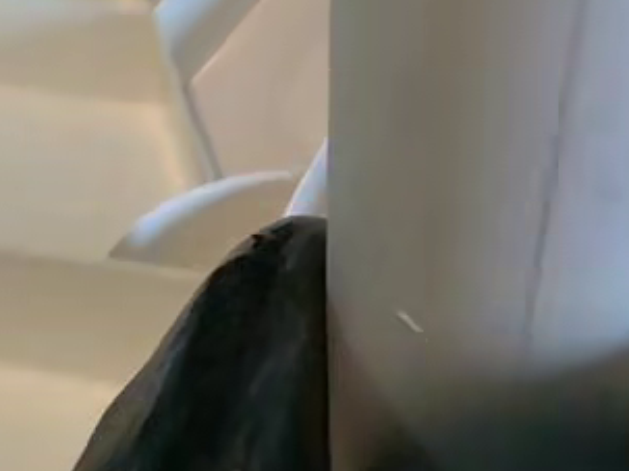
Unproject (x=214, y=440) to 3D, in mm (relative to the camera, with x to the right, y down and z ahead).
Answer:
(-7, 15, 63)

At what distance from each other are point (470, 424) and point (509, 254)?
1.7 cm

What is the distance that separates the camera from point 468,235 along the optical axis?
0.060 meters

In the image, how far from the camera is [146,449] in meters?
0.065

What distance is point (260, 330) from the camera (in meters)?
0.067

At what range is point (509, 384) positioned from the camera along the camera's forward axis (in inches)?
2.57

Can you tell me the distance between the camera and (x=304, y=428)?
6.7 cm

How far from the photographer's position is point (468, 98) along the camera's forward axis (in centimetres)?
5.6

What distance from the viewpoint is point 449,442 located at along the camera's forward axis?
0.070 metres

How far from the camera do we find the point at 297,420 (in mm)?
66

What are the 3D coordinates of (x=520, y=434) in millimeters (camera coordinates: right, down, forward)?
(17, 16, 68)

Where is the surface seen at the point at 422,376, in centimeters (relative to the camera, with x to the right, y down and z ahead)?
(0.9, 1.1, 6.8)

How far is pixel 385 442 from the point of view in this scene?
0.241ft
